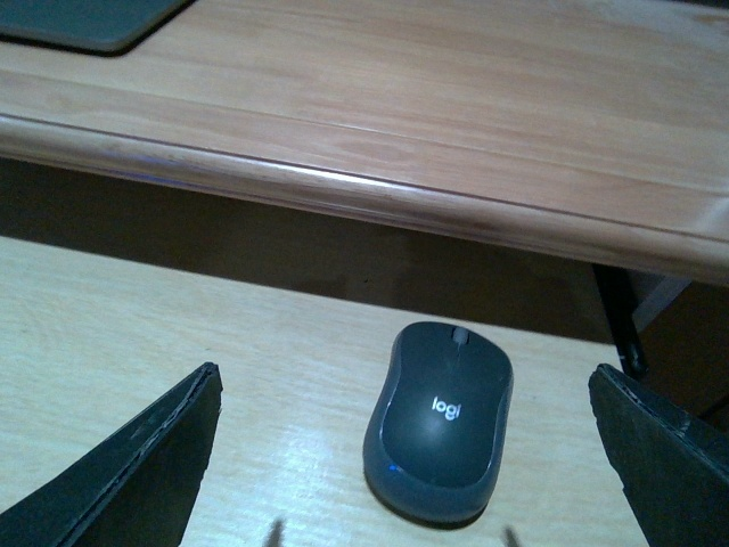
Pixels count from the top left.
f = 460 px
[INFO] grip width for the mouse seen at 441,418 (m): 0.05
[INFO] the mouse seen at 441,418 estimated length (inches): 3
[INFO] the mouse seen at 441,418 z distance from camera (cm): 18
